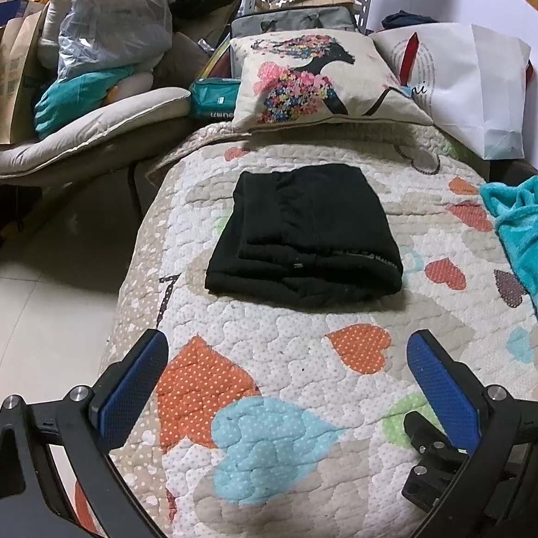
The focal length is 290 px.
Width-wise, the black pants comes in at eighteen centimetres.
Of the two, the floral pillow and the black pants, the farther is the floral pillow.
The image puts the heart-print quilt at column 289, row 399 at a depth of twenty centimetres.
